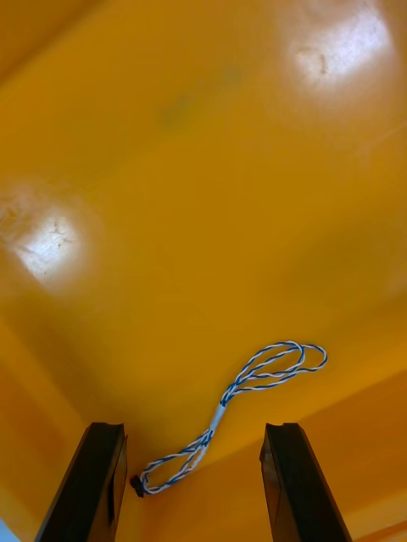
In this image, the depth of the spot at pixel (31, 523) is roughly 6.7 inches.
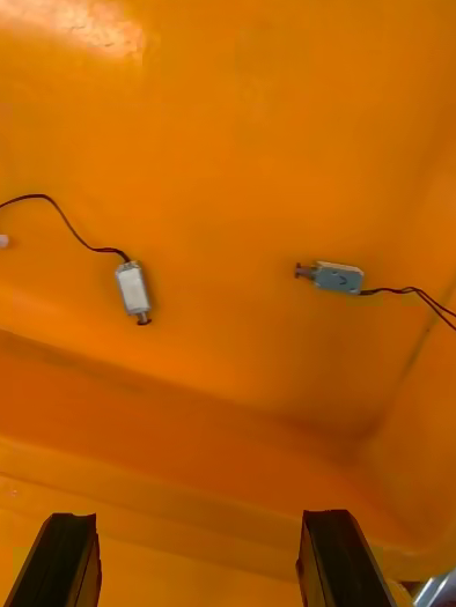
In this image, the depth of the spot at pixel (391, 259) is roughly 8.2 inches.
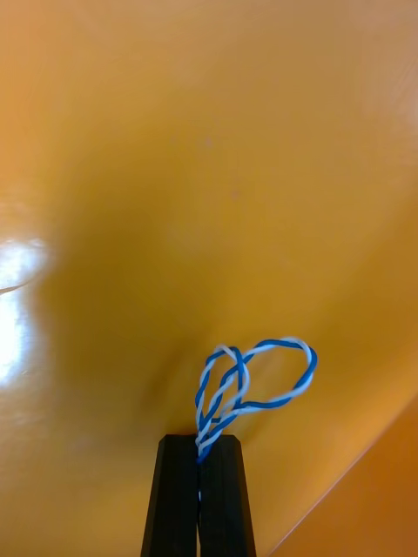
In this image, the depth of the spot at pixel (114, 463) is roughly 4.2 inches.
